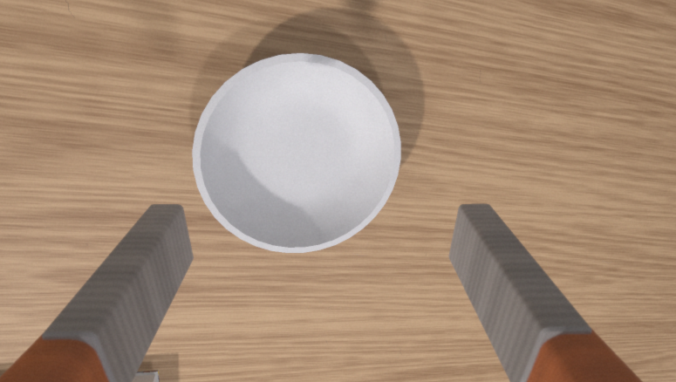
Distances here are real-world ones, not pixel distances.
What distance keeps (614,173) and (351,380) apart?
0.210 metres

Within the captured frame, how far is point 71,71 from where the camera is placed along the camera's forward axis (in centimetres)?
13.9

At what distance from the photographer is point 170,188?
166mm

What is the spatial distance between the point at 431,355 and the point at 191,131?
0.210m

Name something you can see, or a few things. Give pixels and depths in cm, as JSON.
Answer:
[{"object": "bowl", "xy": [297, 153], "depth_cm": 16.8}]

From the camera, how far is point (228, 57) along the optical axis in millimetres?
149

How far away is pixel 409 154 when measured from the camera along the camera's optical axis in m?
0.185

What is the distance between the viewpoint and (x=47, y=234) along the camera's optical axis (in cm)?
16.2

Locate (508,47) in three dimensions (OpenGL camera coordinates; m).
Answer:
(0.083, 0.069, -0.174)

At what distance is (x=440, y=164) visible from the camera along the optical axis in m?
0.191

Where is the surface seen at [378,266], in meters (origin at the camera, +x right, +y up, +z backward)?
(0.023, -0.044, -0.209)

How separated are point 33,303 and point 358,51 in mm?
198

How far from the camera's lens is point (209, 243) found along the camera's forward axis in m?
0.181

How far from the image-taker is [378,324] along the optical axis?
0.743 feet

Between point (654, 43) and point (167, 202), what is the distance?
26.1 cm
